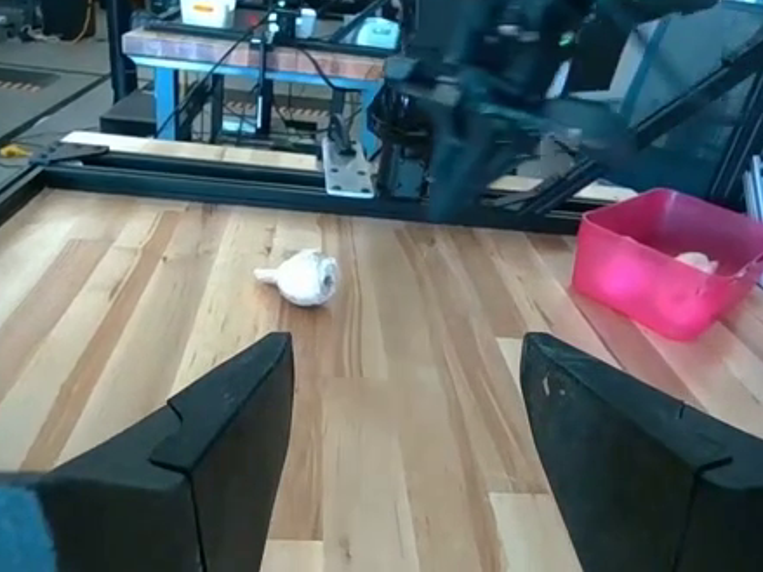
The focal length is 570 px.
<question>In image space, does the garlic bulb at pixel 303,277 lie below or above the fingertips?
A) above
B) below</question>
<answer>A</answer>
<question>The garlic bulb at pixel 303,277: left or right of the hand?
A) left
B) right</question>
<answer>A</answer>
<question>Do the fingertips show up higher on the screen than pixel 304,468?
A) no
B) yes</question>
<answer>B</answer>
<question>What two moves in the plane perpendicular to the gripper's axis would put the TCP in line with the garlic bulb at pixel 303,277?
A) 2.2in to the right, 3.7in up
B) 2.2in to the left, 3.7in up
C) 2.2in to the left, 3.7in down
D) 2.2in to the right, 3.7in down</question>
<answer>C</answer>
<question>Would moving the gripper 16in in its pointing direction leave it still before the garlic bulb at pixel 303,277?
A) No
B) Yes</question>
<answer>A</answer>
